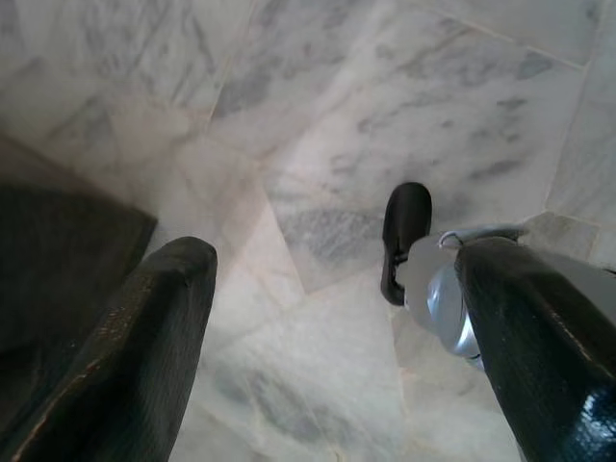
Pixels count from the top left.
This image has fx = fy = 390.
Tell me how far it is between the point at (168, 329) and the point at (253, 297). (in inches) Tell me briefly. Straight line: 24.3 inches.
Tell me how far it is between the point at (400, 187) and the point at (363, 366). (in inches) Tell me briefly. Straight line: 12.1 inches.
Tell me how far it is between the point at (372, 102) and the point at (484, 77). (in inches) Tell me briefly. Straight line: 6.8 inches.
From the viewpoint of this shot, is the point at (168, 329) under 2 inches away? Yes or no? no
